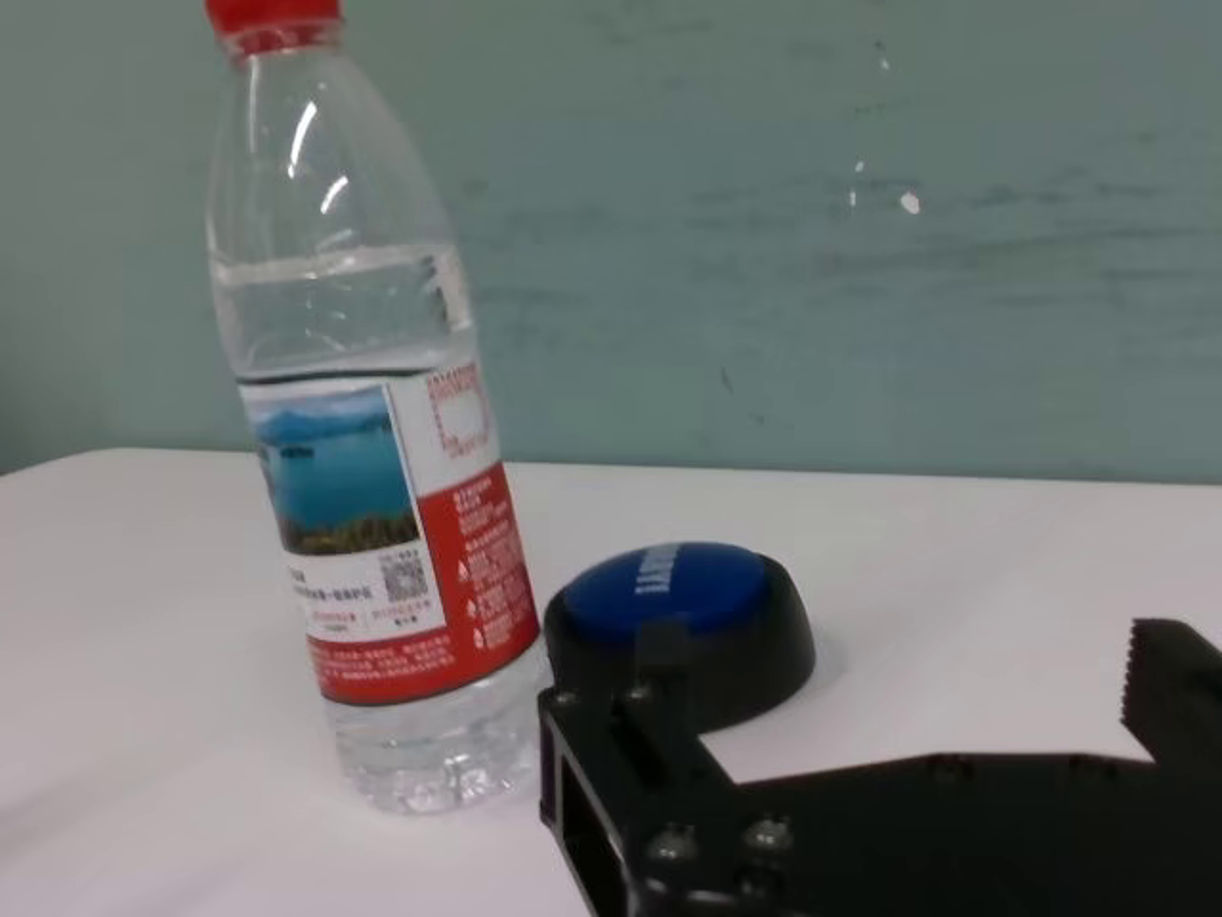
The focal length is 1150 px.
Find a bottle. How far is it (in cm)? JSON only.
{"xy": [337, 272], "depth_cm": 28.0}
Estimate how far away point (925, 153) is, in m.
0.492
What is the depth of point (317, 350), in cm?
27.9
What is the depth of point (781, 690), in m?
0.347
